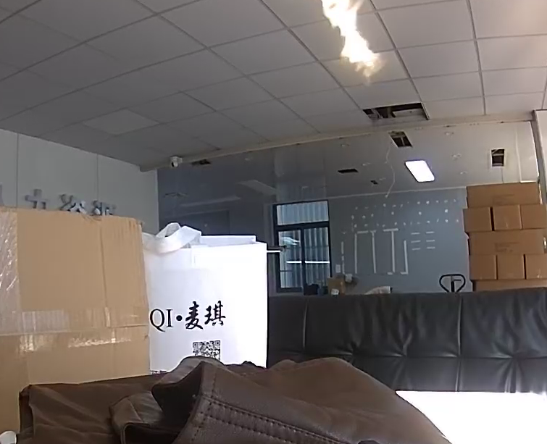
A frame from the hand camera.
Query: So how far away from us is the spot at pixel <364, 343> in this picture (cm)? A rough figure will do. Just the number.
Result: 175
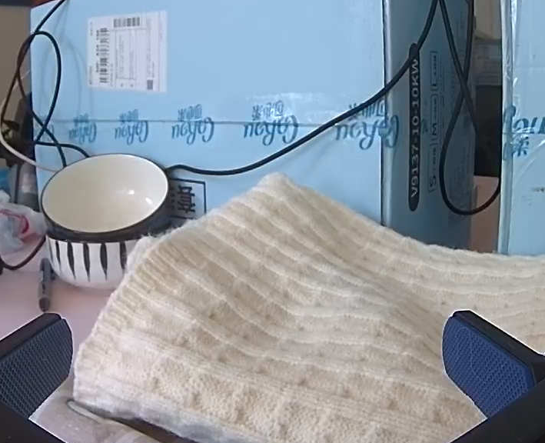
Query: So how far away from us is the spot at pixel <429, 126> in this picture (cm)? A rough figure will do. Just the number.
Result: 40
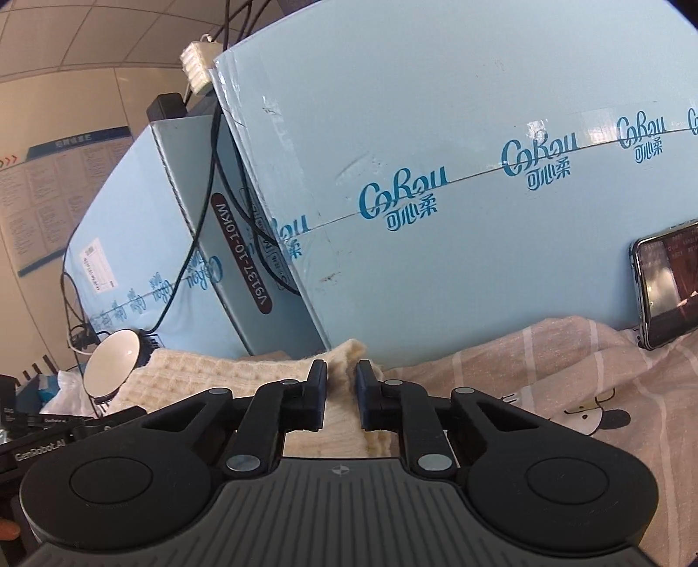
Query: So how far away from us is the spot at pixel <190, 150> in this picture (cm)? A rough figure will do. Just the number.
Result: 23
